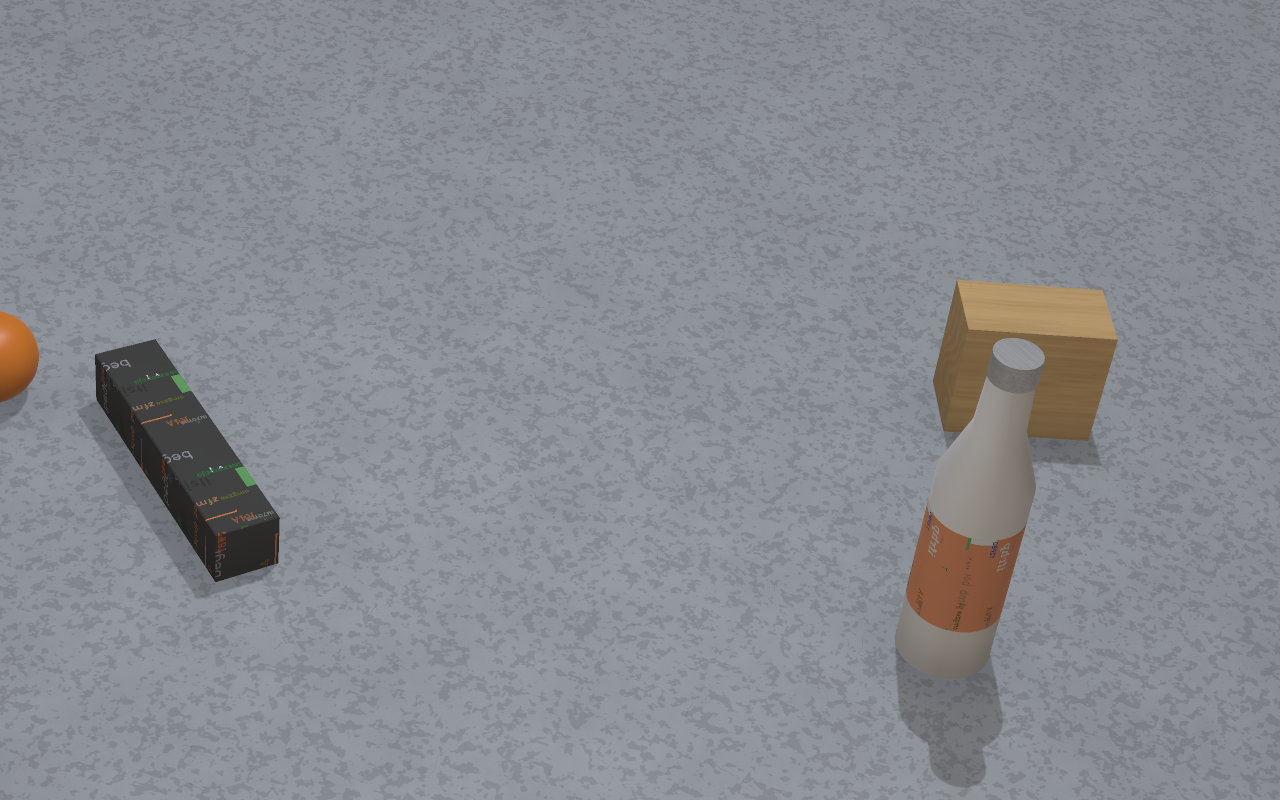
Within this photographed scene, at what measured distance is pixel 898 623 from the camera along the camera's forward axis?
153.0 cm

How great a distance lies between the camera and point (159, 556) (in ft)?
4.989

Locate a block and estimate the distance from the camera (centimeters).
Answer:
[1038,320], 167.1 centimeters

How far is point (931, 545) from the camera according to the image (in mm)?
1466

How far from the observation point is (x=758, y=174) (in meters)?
1.940

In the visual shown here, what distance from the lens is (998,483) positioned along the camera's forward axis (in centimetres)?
142.4

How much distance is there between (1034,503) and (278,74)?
0.722 metres

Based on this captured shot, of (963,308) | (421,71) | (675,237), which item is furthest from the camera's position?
(421,71)

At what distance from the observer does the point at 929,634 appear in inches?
58.98

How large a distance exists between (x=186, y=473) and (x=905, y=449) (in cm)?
49.3

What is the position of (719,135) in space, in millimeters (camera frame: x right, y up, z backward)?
(64, 213, -1978)

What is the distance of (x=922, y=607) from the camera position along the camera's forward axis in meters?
1.492

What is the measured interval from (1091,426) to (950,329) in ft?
0.393

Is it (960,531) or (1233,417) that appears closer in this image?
(960,531)

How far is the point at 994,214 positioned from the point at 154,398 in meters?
0.706

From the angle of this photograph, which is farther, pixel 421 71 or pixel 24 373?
pixel 421 71

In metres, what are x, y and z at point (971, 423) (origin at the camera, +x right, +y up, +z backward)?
(0.193, -0.014, -1.430)

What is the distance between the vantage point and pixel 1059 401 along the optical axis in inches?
66.76
